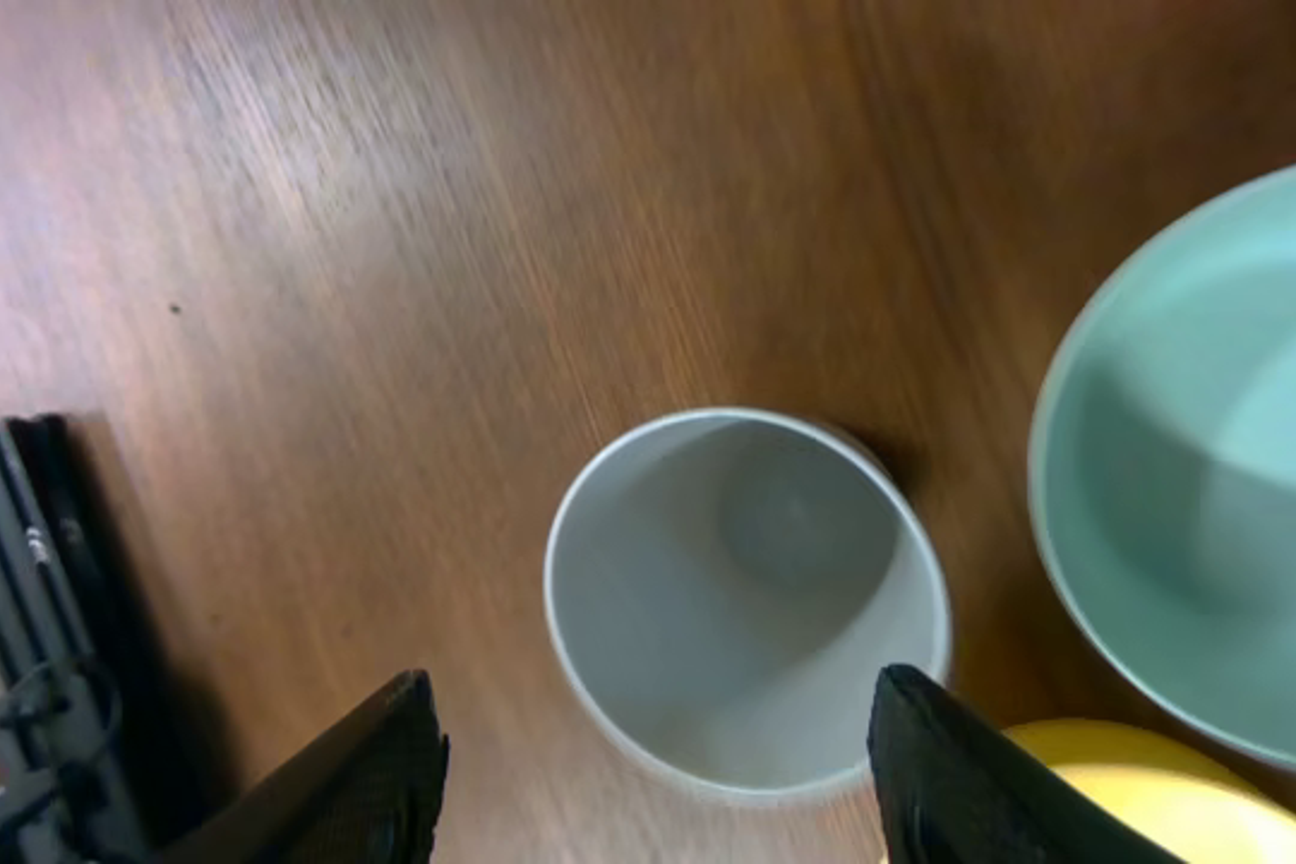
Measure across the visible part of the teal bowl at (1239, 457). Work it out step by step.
Actual size ≈ 11.2 cm
Opposite edges: (1230, 193), (1230, 747)
Size in pixels = 747 − 193 = 554 px
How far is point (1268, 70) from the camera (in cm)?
18.0
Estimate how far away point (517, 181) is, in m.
0.241
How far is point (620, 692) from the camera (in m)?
0.167
